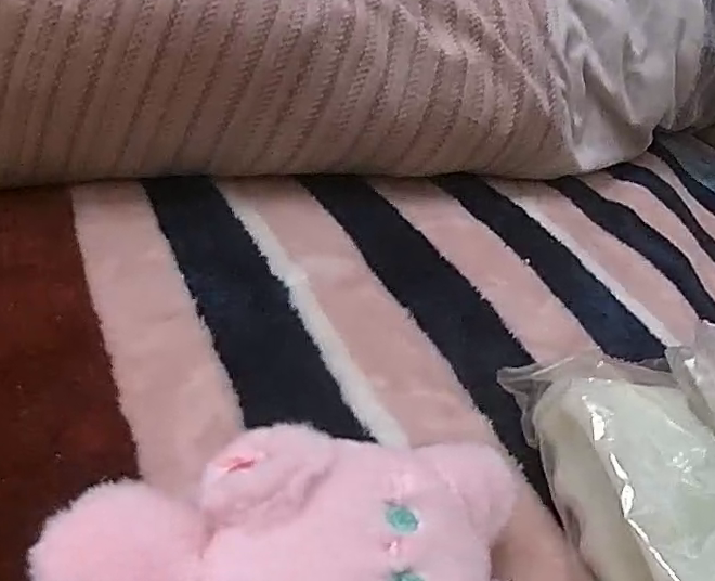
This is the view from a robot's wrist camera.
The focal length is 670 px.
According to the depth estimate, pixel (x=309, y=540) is 12 centimeters from the camera.
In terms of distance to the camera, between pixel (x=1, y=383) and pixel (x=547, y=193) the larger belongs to pixel (x=547, y=193).
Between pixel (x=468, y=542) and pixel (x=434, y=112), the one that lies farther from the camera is pixel (x=434, y=112).
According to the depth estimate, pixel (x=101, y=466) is 16 centimeters from the camera.
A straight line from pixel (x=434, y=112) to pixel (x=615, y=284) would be 11 centimeters long.
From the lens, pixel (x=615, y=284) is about 28 centimeters away.
